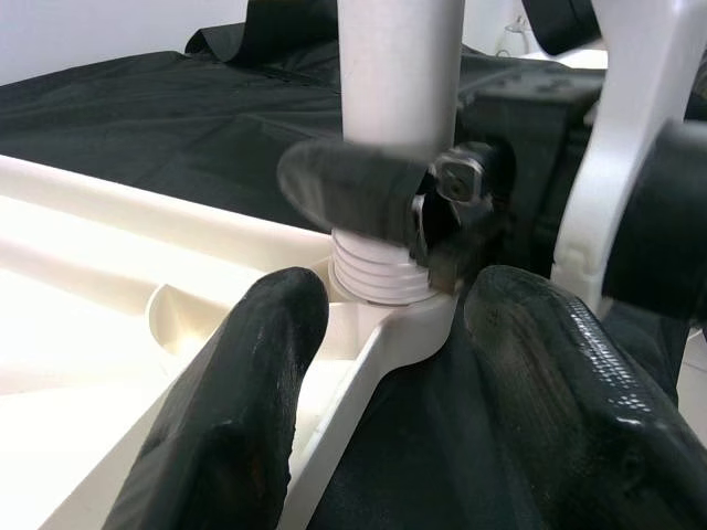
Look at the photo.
pixel [541, 436] distance to camera ... 6.7 cm.
less depth (pixel [554, 84] vs pixel [4, 214]) ... Pixel [554, 84].
sensor-to-pixel [398, 220] distance ... 11.7 cm.
greater camera distance (pixel [220, 281], pixel [656, 22]) ... Pixel [220, 281].
point-to-point distance pixel [398, 220]–pixel [554, 84] ... 4.9 cm.
pixel [388, 28] depth (from camera) ... 11.6 cm.
